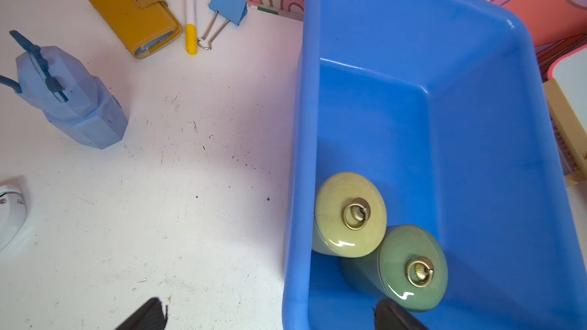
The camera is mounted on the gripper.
(1) Where does the blue basket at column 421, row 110 sit, left or right, with respect to the gripper?
Solution: Horizontally, the blue basket is offset from the gripper to the right.
(2) What advance is still needed to bring the fingertips level with the blue basket?
Solution: Counting only the direction the gripper points, the blue basket is ahead of the jaw tips by 0.335m.
